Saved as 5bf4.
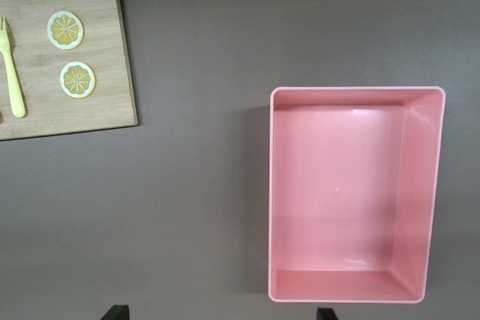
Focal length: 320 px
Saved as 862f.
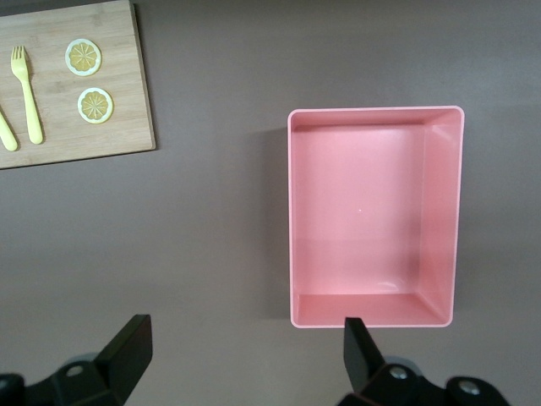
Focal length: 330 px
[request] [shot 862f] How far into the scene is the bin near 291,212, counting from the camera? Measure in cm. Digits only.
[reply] 47
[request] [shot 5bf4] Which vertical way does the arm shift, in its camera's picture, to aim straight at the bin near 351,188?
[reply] up
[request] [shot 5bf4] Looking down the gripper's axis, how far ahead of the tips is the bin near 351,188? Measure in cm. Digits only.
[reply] 40
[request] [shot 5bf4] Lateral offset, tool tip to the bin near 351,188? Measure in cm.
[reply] right: 20
